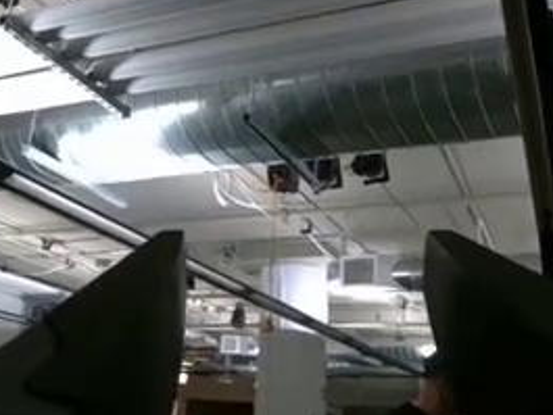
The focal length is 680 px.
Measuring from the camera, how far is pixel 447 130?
111.86 inches

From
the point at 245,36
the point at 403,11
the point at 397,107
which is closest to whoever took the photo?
the point at 403,11

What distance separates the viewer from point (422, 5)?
208.6 cm

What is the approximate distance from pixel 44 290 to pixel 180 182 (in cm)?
304.7

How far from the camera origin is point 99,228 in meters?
3.49

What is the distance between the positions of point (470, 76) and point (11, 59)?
1.76 metres

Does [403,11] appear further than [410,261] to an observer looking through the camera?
No

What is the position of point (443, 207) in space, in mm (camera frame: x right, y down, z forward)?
(1207, -9, 4986)

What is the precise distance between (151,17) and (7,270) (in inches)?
202.84

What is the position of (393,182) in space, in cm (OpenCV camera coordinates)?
(77.7, -17.5, 456.6)

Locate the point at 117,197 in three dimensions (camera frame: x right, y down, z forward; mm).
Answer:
(-1013, -71, 4291)

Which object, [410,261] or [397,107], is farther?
[410,261]

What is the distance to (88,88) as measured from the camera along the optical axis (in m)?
2.59

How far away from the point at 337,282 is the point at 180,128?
3.28 metres

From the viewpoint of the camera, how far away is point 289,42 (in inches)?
91.39

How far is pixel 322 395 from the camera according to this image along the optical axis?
633.0cm

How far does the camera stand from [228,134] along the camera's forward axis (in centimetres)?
304.3

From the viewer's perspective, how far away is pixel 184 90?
295.4 cm

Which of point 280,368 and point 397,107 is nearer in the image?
point 397,107

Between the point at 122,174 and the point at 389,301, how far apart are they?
3.38 meters

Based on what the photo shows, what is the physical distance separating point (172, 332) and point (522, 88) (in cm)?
63.4

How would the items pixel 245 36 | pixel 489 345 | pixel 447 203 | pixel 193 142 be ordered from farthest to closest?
pixel 447 203 → pixel 193 142 → pixel 245 36 → pixel 489 345

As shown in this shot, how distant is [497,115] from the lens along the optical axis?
2703 mm
